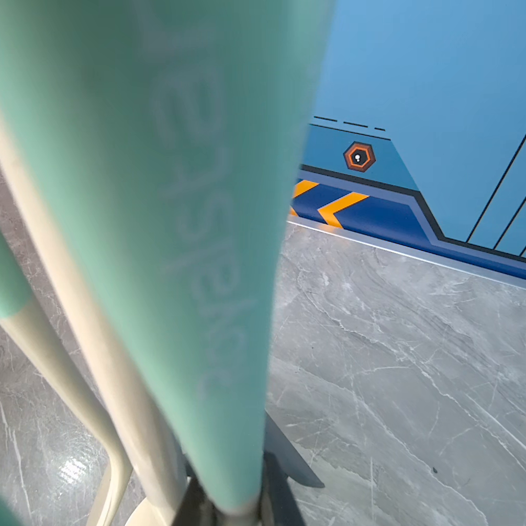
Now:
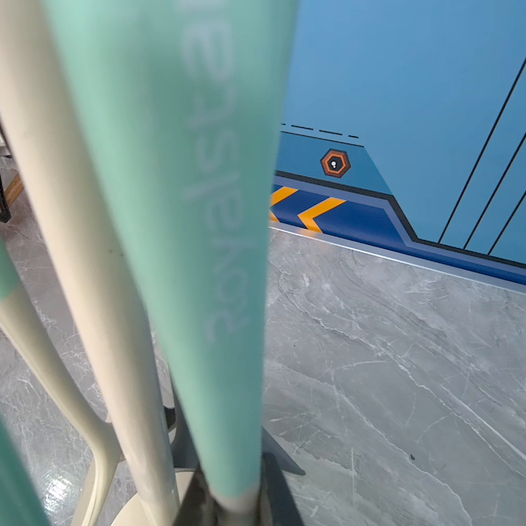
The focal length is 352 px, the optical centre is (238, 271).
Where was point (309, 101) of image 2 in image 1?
[334, 92]
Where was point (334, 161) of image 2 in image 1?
[358, 154]
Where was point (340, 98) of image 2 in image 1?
[367, 89]
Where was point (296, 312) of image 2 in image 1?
[315, 313]
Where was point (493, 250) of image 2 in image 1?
[525, 252]
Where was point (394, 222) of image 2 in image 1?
[420, 220]
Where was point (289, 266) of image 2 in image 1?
[308, 263]
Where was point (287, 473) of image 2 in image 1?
[300, 483]
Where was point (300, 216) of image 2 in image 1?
[320, 211]
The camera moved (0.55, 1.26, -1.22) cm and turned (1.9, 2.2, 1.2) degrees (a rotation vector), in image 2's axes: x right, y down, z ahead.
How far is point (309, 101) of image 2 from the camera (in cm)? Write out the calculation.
In image 1: (334, 92)
Lens distortion: small, but non-square pixels can throw off triangulation
Estimated depth ≈ 52.3 cm
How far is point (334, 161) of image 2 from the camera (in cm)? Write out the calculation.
In image 1: (358, 154)
Lens distortion: small, but non-square pixels can throw off triangulation
Estimated depth ≈ 56.2 cm
